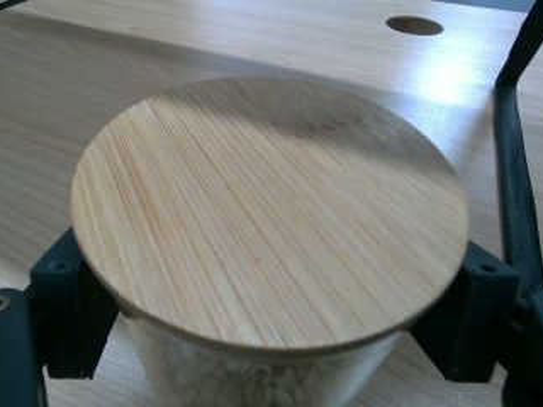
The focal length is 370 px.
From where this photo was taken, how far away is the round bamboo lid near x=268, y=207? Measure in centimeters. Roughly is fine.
5 centimeters
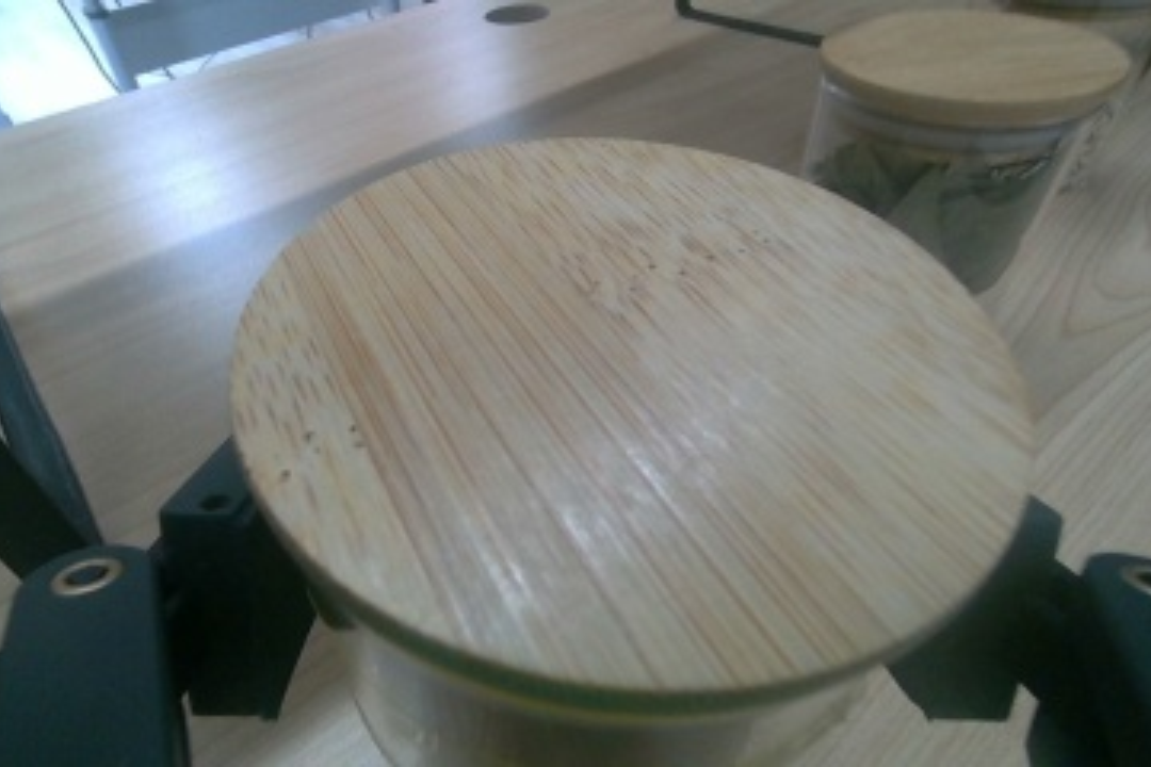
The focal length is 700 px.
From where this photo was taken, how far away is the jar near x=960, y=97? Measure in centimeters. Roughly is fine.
15 centimeters
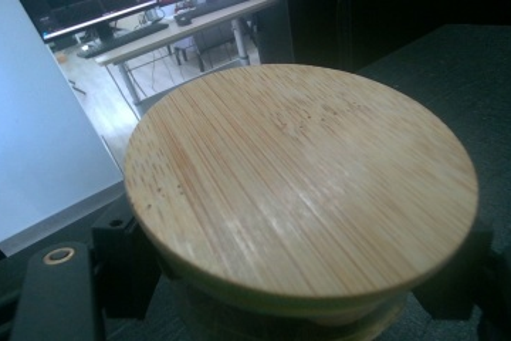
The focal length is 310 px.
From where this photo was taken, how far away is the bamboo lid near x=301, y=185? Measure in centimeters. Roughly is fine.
7 centimeters
